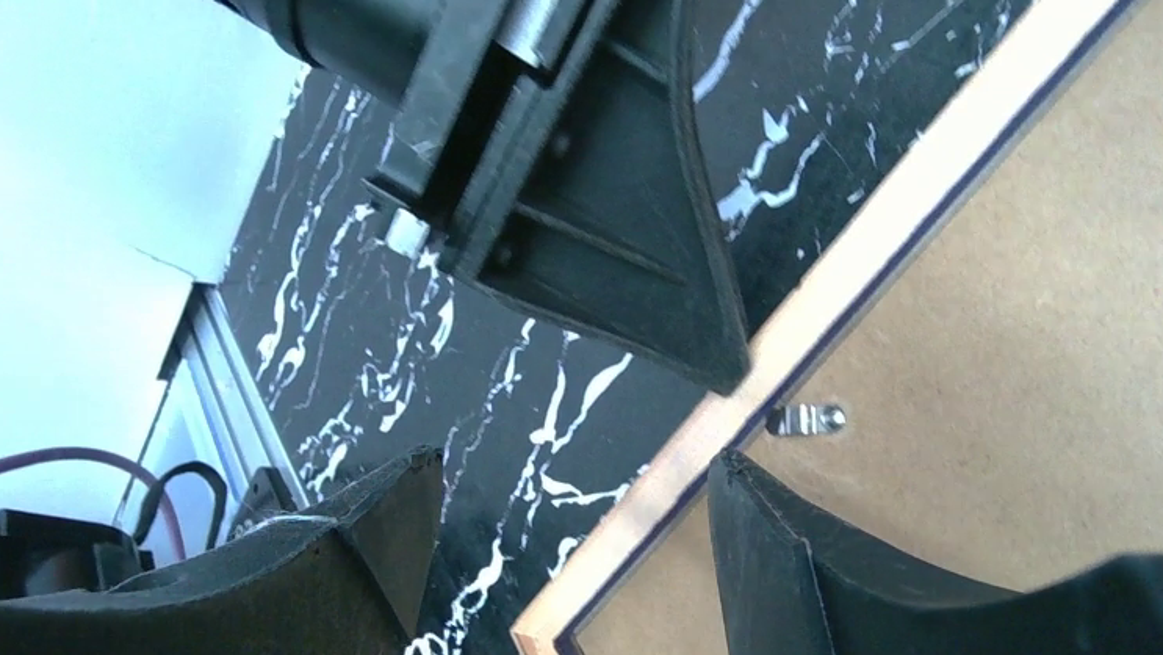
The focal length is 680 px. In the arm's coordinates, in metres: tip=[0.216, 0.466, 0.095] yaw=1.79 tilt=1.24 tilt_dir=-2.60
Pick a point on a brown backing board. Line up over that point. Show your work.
Brown backing board: at (1044, 372)
Going straight down, the gripper lands at: (731, 483)
Gap right in the picture ≈ 0.082 m
Gap up in the picture ≈ 0.019 m
Picture right, in the arm's axes = (cos(yaw), sin(yaw)) = (cos(1.79), sin(1.79)) = (-0.217, 0.976)
Picture up, in the arm's axes = (-sin(yaw), cos(yaw)) = (-0.976, -0.217)
Move = gap right × picture right + gap up × picture up = 0.082 × (-0.217, 0.976) + 0.019 × (-0.976, -0.217) = (-0.036, 0.076) m
New position = tip + move = (0.216, 0.466) + (-0.036, 0.076) = (0.180, 0.542) m
Length of the move = √((-0.036)² + 0.076²) = 0.084 m
Lined up already (within 0.02 m)? 0.084 ≥ 0.02, so no
